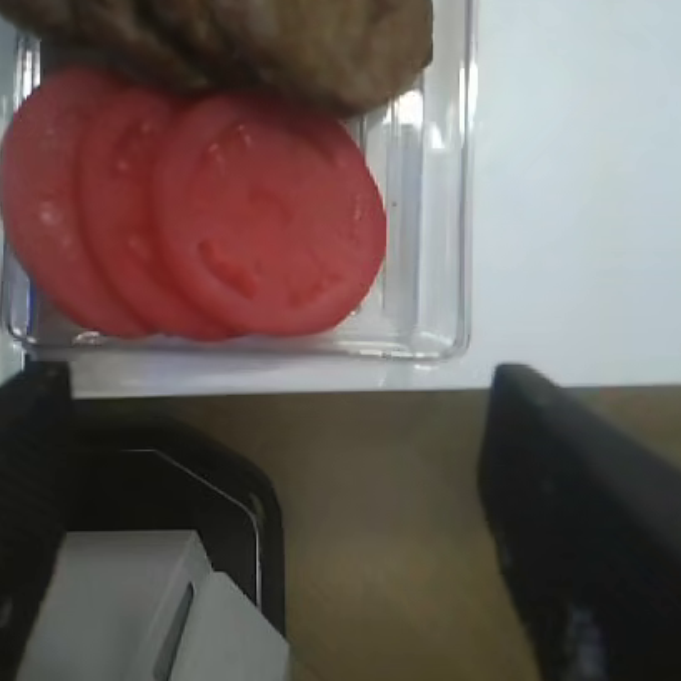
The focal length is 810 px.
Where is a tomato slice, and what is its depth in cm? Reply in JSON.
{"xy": [270, 215], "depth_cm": 24.9}
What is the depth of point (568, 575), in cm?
9.3
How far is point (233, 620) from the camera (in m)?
0.89
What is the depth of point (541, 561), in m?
0.10
